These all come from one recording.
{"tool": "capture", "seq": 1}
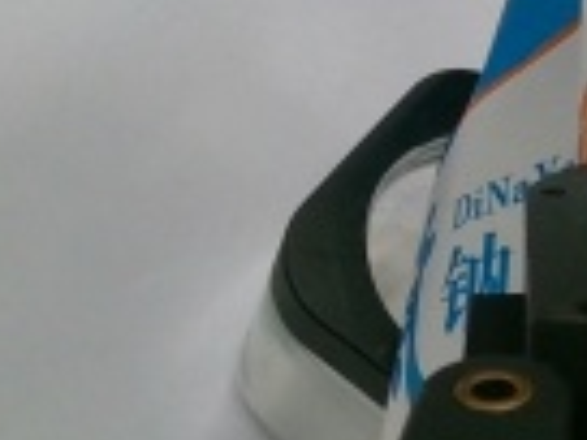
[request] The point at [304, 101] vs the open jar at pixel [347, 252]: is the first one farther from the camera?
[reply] yep
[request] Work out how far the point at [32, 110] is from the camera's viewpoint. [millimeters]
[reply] 279 mm
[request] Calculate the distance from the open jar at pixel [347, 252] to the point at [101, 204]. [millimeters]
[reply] 107 mm
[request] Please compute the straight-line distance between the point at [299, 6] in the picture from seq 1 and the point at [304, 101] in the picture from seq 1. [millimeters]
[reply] 37 mm
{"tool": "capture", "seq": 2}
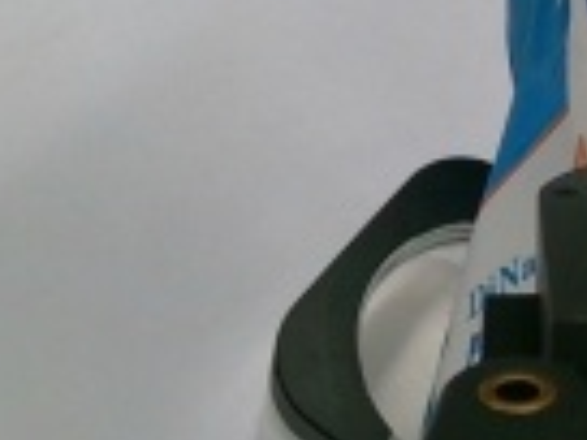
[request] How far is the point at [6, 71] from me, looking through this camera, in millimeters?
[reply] 309 mm
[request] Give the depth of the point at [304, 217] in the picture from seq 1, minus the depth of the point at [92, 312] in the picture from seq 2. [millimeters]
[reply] -92 mm
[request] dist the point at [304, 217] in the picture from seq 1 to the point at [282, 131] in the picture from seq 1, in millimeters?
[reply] 110 mm
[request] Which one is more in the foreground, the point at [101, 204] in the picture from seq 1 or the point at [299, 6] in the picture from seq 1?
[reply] the point at [101, 204] in the picture from seq 1
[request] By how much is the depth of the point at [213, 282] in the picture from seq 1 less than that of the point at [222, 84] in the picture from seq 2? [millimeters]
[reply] 51 mm
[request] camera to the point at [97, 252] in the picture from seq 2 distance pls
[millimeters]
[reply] 283 mm
